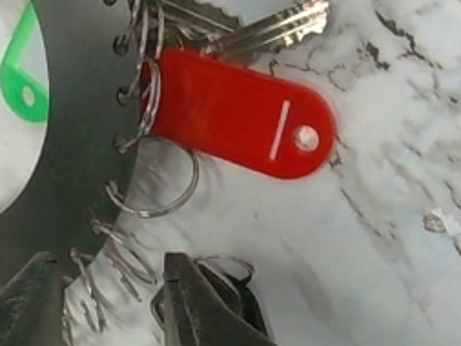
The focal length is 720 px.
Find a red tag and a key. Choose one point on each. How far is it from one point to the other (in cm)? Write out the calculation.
Red tag: at (266, 124), depth: about 16.1 cm
Key: at (274, 33), depth: about 15.7 cm
Difference in the image plane: about 2.0 cm
Depth difference = 16.1 - 15.7 = 0.4 cm
Distance = sqrt(difference in the image plane^2 + depth difference^2) = sqrt(2.0^2 + 0.4^2) = 2.0 cm
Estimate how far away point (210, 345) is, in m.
0.094
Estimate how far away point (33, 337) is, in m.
0.109
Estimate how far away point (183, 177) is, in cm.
17.8
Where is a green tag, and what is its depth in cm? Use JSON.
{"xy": [22, 93], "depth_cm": 19.4}
